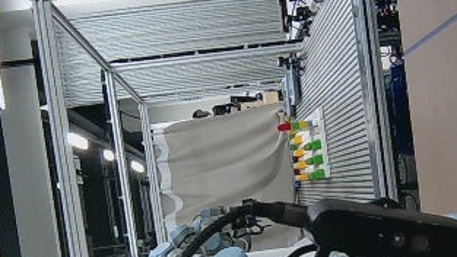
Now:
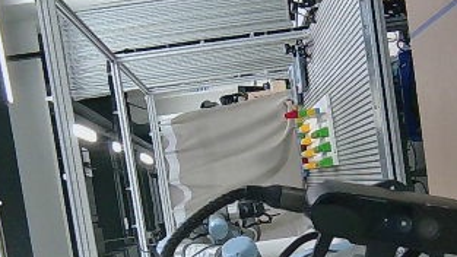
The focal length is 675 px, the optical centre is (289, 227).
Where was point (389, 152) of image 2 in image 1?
[381, 166]
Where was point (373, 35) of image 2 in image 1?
[366, 50]
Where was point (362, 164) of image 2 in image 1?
[354, 177]
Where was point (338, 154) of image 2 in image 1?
[329, 166]
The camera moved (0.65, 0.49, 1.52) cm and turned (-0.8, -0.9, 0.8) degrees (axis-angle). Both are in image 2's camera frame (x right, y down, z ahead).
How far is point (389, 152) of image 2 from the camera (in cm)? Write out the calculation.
Match in image 1: (381, 166)
Lens distortion: small
Without the rotation = (381, 166) rotated by (0.8, 0.9, -0.8) degrees = (391, 155)
Disparity in y = 155 - 152 = 3 px, too small to triangulate
Depth by eye: about 211.5 cm
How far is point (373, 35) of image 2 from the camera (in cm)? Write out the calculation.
Match in image 1: (366, 50)
Lens distortion: small
Without the rotation = (366, 50) rotated by (0.8, 0.9, -0.8) degrees = (375, 38)
Disparity in y = 38 - 35 = 3 px, too small to triangulate
Depth by eye: about 205.2 cm
